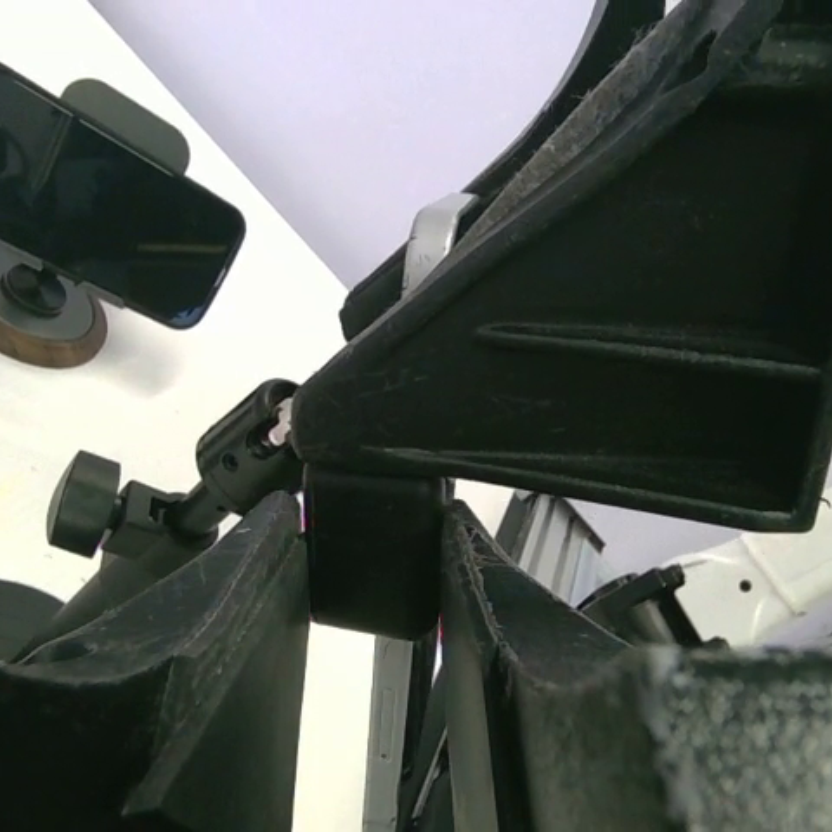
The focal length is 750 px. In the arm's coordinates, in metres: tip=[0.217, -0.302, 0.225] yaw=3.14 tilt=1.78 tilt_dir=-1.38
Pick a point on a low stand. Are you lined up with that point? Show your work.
Low stand: at (18, 304)
Where the gripper would land if lowered straight down: left of the image
Error right in the image ≈ -0.099 m (measured in the arm's xy plane; from this camera angle, the point appears right of the landing spot)
Error up in the image ≈ 0.256 m
Image right, in the arm's axes = (cos(yaw), sin(yaw)) = (cos(3.14), sin(3.14)) = (-1.000, 0.002)
Image up, in the arm's axes = (-sin(yaw), cos(yaw)) = (-0.002, -1.000)
Move = error right * image right + error up * image up = -0.099 * (-1.000, 0.002) + 0.256 * (-0.002, -1.000) = (0.098, -0.256) m
Goal = tip + move = (0.217, -0.302) + (0.098, -0.256) = (0.315, -0.558) m
Distance to move = sqrt(0.098^2 + (-0.256)^2) = 0.274 m
Lined up (within 0.02 m)? 0.274 >= 0.02, so no
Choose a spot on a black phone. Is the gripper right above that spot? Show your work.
Black phone: at (23, 172)
Where the gripper would land if lowered straight down: left of the image
Error right in the image ≈ -0.127 m (measured in the arm's xy plane; from this camera angle, the point appears right of the landing spot)
Error up in the image ≈ 0.242 m
Image right, in the arm's axes = (cos(yaw), sin(yaw)) = (cos(3.14), sin(3.14)) = (-1.000, 0.002)
Image up, in the arm's axes = (-sin(yaw), cos(yaw)) = (-0.002, -1.000)
Move = error right * image right + error up * image up = -0.127 * (-1.000, 0.002) + 0.242 * (-0.002, -1.000) = (0.127, -0.242) m
Goal = tip + move = (0.217, -0.302) + (0.127, -0.242) = (0.344, -0.544) m
Distance to move = sqrt(0.127^2 + (-0.242)^2) = 0.273 m
Lined up (within 0.02 m)? 0.273 >= 0.02, so no
